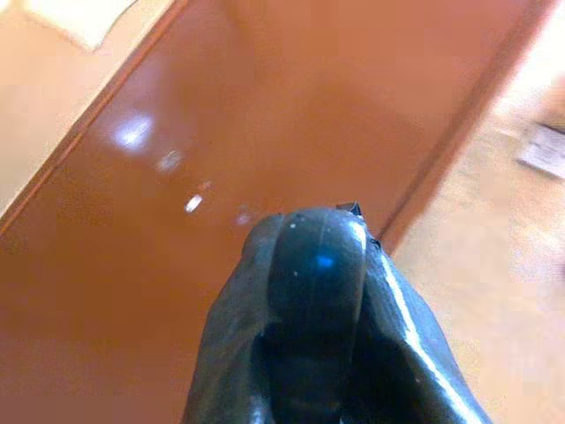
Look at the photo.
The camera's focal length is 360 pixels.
At what distance from the camera does pixel (171, 219) appear, in m? 0.823 m.
At what distance from the camera does pixel (466, 166) appear, in m? 0.712 m.
At what distance from the camera does pixel (470, 282) appear, in m? 0.650 m.
At what distance from the camera does pixel (95, 130) appear, in m? 0.935 m.
At what distance from the camera does pixel (346, 25) appear, in m? 0.853 m.
At what distance from the camera does pixel (150, 45) appear, in m? 0.962 m.
From the camera's point of view, is pixel (483, 303) more than 0.36 m away? True or false? true
